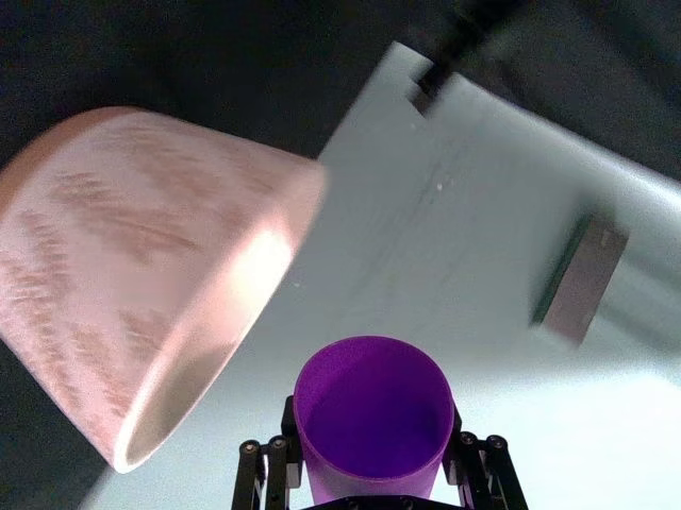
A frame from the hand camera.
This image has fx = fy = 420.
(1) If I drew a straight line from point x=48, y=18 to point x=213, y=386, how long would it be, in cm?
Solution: Roughly 73.5 centimeters.
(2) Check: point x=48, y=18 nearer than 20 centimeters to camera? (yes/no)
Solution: Yes.
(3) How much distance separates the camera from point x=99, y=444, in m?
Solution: Roughly 0.121 meters.
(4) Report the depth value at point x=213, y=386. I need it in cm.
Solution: Roughly 76.6 centimeters.
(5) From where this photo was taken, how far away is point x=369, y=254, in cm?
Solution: Roughly 82.0 centimeters.
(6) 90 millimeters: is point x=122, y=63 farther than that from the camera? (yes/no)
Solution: Yes.
